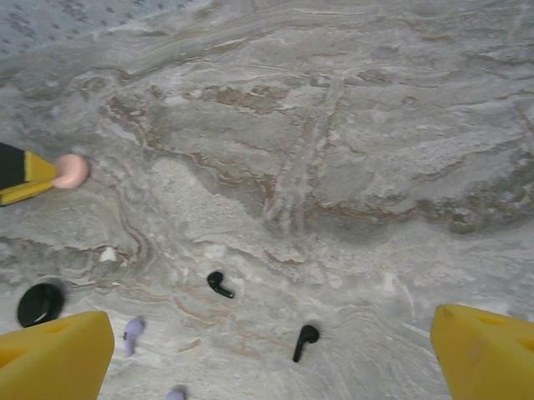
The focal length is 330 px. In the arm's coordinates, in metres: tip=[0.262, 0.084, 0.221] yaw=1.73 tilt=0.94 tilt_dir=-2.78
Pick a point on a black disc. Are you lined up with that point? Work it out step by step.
Black disc: at (42, 303)
Spot straight below the gripper: (340, 348)
Offset right in the image ≈ -0.310 m
Offset up in the image ≈ 0.052 m
Image right, in the arm's axes = (cos(yaw), sin(yaw)) = (cos(1.73), sin(1.73)) = (-0.159, 0.987)
Image up, in the arm's axes = (-sin(yaw), cos(yaw)) = (-0.987, -0.159)
Move = offset right · image right + offset up · image up = -0.310 · (-0.159, 0.987) + 0.052 · (-0.987, -0.159) = (-0.002, -0.314) m
New position = tip + move = (0.262, 0.084) + (-0.002, -0.314) = (0.260, -0.230) m
Distance to move = √((-0.002)² + (-0.314)²) = 0.314 m
Lined up (within 0.02 m)? 0.314 ≥ 0.02, so no
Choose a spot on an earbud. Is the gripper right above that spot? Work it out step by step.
Earbud: at (215, 278)
Spot straight below the gripper: (340, 348)
Offset right in the image ≈ -0.113 m
Offset up in the image ≈ 0.066 m
Image right, in the arm's axes = (cos(yaw), sin(yaw)) = (cos(1.73), sin(1.73)) = (-0.159, 0.987)
Image up, in the arm's axes = (-sin(yaw), cos(yaw)) = (-0.987, -0.159)
Move = offset right · image right + offset up · image up = -0.113 · (-0.159, 0.987) + 0.066 · (-0.987, -0.159) = (-0.047, -0.122) m
New position = tip + move = (0.262, 0.084) + (-0.047, -0.122) = (0.215, -0.038) m
Distance to move = √((-0.047)² + (-0.122)²) = 0.131 m
Lined up (within 0.02 m)? 0.131 ≥ 0.02, so no
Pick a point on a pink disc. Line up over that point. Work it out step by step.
Pink disc: at (71, 167)
Spot straight below the gripper: (340, 348)
Offset right in the image ≈ -0.316 m
Offset up in the image ≈ 0.223 m
Image right, in the arm's axes = (cos(yaw), sin(yaw)) = (cos(1.73), sin(1.73)) = (-0.159, 0.987)
Image up, in the arm's axes = (-sin(yaw), cos(yaw)) = (-0.987, -0.159)
Move = offset right · image right + offset up · image up = -0.316 · (-0.159, 0.987) + 0.223 · (-0.987, -0.159) = (-0.170, -0.347) m
New position = tip + move = (0.262, 0.084) + (-0.170, -0.347) = (0.092, -0.263) m
Distance to move = √((-0.170)² + (-0.347)²) = 0.386 m
Lined up already (within 0.02 m)? 0.386 ≥ 0.02, so no
